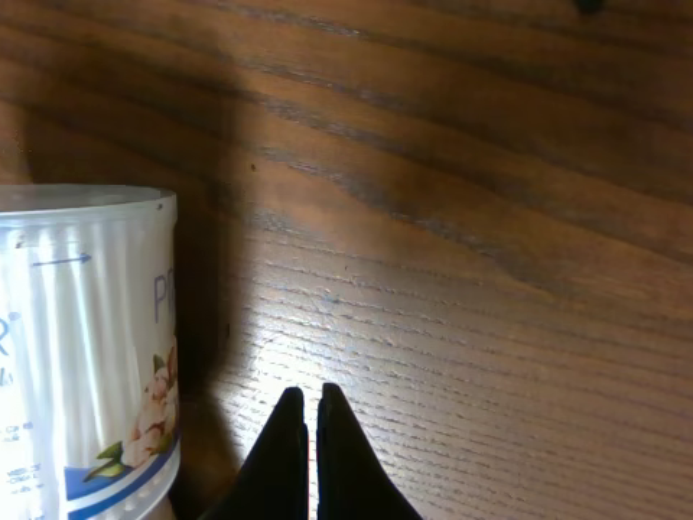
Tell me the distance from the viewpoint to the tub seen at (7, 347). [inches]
3.5 in or so.
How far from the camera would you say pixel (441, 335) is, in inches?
Looks like 5.8 in.
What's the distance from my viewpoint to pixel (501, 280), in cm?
It's about 14.2 cm away.
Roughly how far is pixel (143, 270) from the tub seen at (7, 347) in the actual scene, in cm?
3.2 cm
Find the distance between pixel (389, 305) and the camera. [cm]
Roughly 14.7 cm.
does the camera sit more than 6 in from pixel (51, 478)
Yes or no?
no
